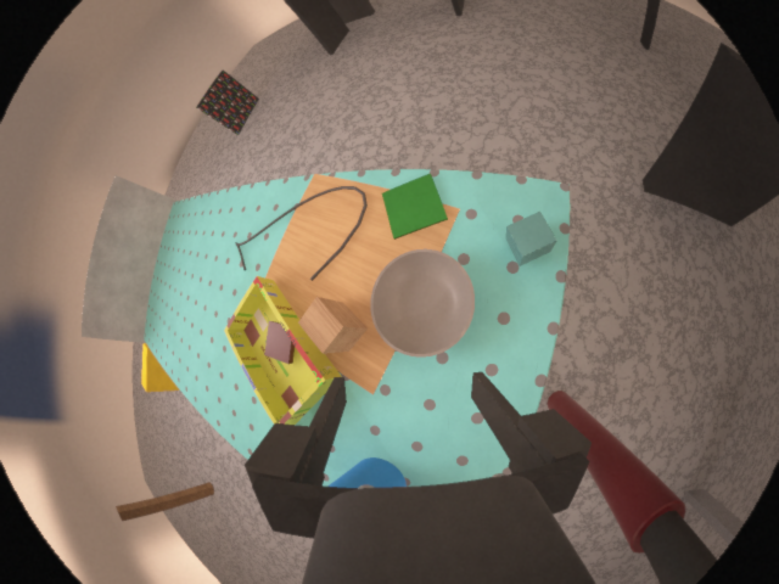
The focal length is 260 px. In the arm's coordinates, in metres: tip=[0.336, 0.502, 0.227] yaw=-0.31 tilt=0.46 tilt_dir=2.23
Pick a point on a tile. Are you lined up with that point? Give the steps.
Tile: pixel (414, 206)
Spot straight below the gripper: (449, 364)
Gap right in the picture: about -0.029 m
Gap up in the picture: about 0.188 m
Picture right, in the arm's axes = (cos(yaw), sin(yaw)) = (cos(-0.31), sin(-0.31)) = (0.952, -0.305)
Picture up, in the arm's axes = (-sin(yaw), cos(yaw)) = (0.305, 0.952)
Move = gap right * picture right + gap up * picture up = -0.029 * (0.952, -0.305) + 0.188 * (0.305, 0.952) = (0.030, 0.188) m
New position = tip + move = (0.336, 0.502) + (0.030, 0.188) = (0.366, 0.690) m
Distance to move = sqrt(0.030^2 + 0.188^2) = 0.190 m
Lined up (within 0.02 m)? 0.190 >= 0.02, so no
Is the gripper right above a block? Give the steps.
Block: pixel (331, 325)
Spot straight below the gripper: (449, 364)
Gap right in the picture: about -0.110 m
Gap up in the picture: about 0.046 m
Picture right, in the arm's axes = (cos(yaw), sin(yaw)) = (cos(-0.31), sin(-0.31)) = (0.952, -0.305)
Picture up, in the arm's axes = (-sin(yaw), cos(yaw)) = (0.305, 0.952)
Move = gap right * picture right + gap up * picture up = -0.110 * (0.952, -0.305) + 0.046 * (0.305, 0.952) = (-0.091, 0.077) m
New position = tip + move = (0.336, 0.502) + (-0.091, 0.077) = (0.245, 0.579) m
Distance to move = sqrt((-0.091)^2 + 0.077^2) = 0.119 m
Lined up (within 0.02 m)? 0.119 >= 0.02, so no
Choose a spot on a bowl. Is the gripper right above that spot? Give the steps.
Bowl: pixel (422, 303)
Spot straight below the gripper: (449, 364)
Gap right in the picture: about -0.026 m
Gap up in the picture: about 0.068 m
Picture right, in the arm's axes = (cos(yaw), sin(yaw)) = (cos(-0.31), sin(-0.31)) = (0.952, -0.305)
Picture up, in the arm's axes = (-sin(yaw), cos(yaw)) = (0.305, 0.952)
Move = gap right * picture right + gap up * picture up = -0.026 * (0.952, -0.305) + 0.068 * (0.305, 0.952) = (-0.004, 0.073) m
New position = tip + move = (0.336, 0.502) + (-0.004, 0.073) = (0.332, 0.575) m
Distance to move = sqrt((-0.004)^2 + 0.073^2) = 0.073 m
Lined up (within 0.02 m)? 0.073 >= 0.02, so no
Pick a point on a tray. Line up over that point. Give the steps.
Tray: pixel (270, 371)
Spot straight below the gripper: (449, 364)
Gap right in the picture: about -0.265 m
Gap up in the picture: about -0.021 m
Picture right, in the arm's axes = (cos(yaw), sin(yaw)) = (cos(-0.31), sin(-0.31)) = (0.952, -0.305)
Picture up, in the arm's axes = (-sin(yaw), cos(yaw)) = (0.305, 0.952)
Move = gap right * picture right + gap up * picture up = -0.265 * (0.952, -0.305) + (-0.021) * (0.305, 0.952) = (-0.259, 0.061) m
New position = tip + move = (0.336, 0.502) + (-0.259, 0.061) = (0.077, 0.563) m
Distance to move = sqrt((-0.259)^2 + 0.061^2) = 0.266 m
Lined up before moving (within 0.02 m)? 0.266 >= 0.02, so no
